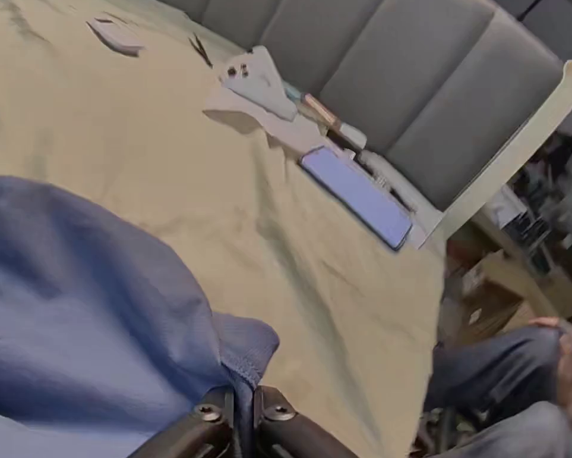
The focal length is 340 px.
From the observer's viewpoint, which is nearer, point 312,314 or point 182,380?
point 182,380

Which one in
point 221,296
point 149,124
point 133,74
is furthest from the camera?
point 133,74

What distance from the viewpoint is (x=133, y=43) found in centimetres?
40.4

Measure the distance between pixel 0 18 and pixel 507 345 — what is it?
35.17 inches

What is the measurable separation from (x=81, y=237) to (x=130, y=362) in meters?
0.059

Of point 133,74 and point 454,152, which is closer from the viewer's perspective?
point 133,74

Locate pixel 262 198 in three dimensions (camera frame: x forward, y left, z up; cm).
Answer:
(28.5, 1.9, 2.5)

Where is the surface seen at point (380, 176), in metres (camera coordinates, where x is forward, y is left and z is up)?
(0.484, -0.139, 0.077)

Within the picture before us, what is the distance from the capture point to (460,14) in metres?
0.437

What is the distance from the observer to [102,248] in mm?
129

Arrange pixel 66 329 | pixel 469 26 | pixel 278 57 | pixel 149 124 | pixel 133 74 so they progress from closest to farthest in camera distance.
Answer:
pixel 66 329
pixel 149 124
pixel 133 74
pixel 469 26
pixel 278 57

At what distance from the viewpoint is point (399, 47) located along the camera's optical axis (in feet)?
1.639

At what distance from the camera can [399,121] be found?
21.59 inches

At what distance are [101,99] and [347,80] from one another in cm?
42.2

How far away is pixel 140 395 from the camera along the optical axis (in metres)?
0.111

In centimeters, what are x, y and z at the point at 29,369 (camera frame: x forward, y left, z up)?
(9.5, 9.6, -5.3)

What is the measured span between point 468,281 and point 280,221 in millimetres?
1321

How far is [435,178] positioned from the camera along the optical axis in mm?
555

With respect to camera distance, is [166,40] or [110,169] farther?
[166,40]

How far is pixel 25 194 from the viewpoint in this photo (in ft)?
0.408

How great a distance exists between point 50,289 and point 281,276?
0.153 m

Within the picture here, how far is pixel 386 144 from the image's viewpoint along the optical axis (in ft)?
1.880

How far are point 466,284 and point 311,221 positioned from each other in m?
1.262
